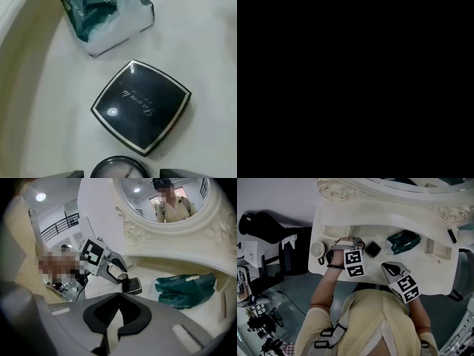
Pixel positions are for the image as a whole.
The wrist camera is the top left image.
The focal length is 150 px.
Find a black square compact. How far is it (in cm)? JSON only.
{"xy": [139, 105], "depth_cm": 11.8}
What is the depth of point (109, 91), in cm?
12.9
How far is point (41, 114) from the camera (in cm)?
16.7
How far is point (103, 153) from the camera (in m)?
0.131
